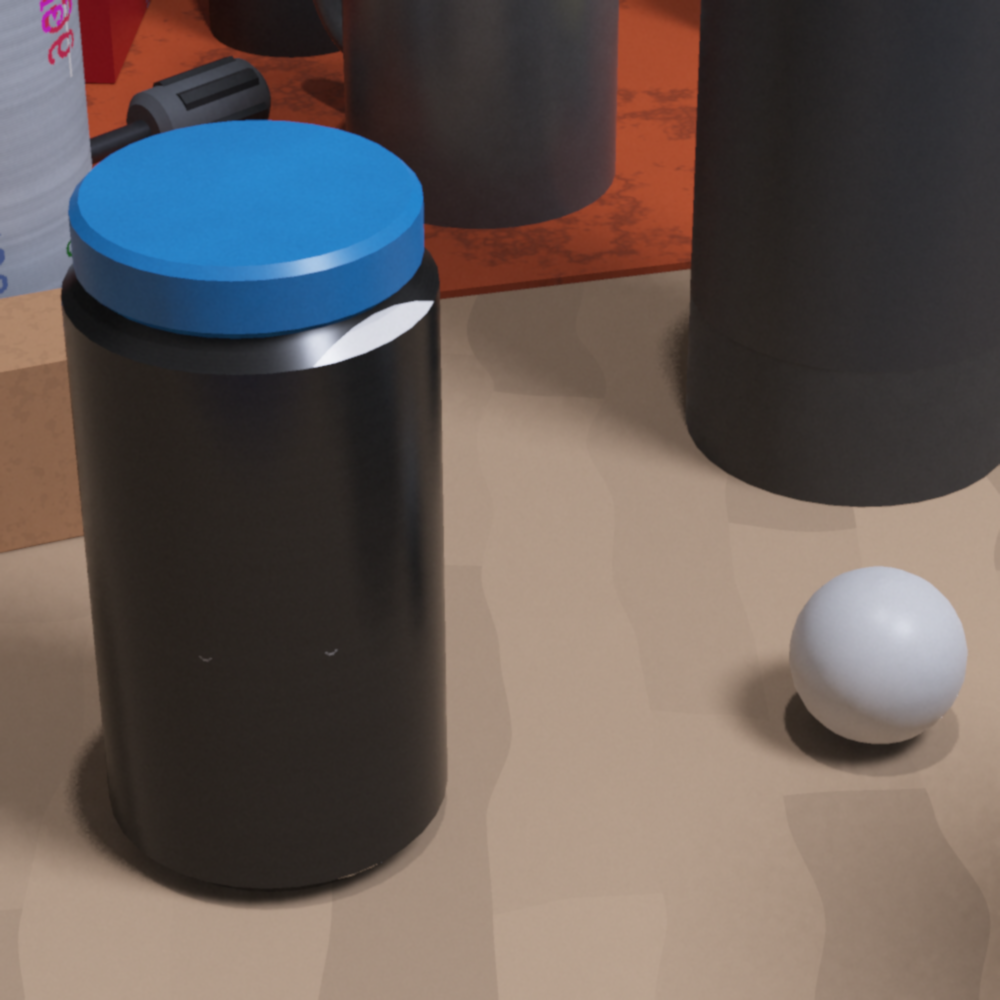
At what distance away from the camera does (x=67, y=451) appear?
694mm

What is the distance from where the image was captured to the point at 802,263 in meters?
0.687

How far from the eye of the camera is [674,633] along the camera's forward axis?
672 mm

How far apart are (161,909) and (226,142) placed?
0.161 meters

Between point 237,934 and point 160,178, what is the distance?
15.7cm

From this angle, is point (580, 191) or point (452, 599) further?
point (580, 191)

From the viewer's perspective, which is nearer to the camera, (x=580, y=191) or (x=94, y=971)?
(x=94, y=971)

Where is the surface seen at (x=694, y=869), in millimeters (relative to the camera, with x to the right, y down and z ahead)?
(42, 79, 597)

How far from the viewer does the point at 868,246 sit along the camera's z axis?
0.680 meters

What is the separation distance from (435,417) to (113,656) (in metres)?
0.083

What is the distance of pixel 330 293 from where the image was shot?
51.7 cm

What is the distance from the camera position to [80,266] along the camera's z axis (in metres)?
0.530

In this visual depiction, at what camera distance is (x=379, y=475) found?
54.1 cm

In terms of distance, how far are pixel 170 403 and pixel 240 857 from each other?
0.108 metres

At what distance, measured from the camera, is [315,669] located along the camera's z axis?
1.822 feet

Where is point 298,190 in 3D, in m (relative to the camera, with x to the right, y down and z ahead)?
(-0.039, -0.060, 0.538)

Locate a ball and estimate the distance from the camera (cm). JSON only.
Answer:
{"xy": [878, 655], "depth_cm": 60.9}

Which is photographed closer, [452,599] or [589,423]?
[452,599]
